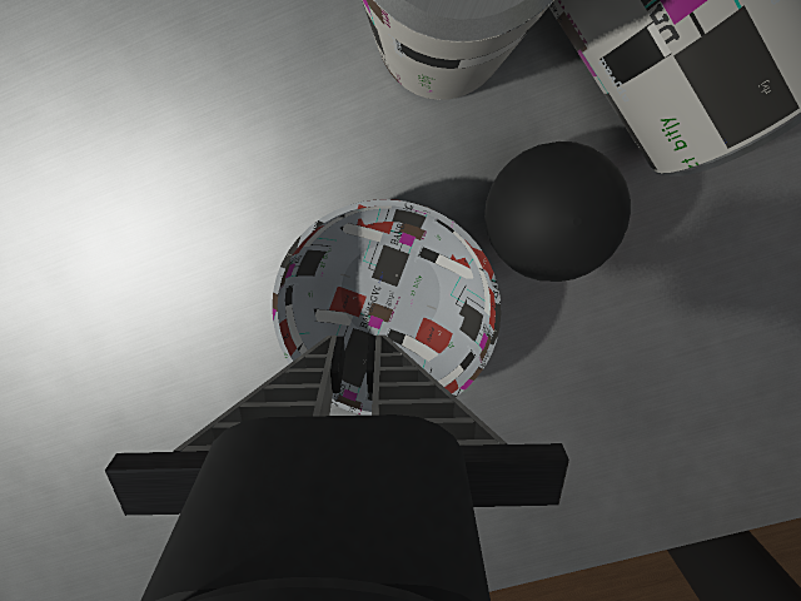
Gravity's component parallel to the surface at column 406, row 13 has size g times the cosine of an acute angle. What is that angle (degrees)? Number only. 45
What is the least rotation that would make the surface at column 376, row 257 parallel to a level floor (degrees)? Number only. 0
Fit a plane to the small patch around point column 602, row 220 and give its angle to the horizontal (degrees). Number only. 21
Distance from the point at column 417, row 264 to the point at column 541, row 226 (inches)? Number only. 3
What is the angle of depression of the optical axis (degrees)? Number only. 73
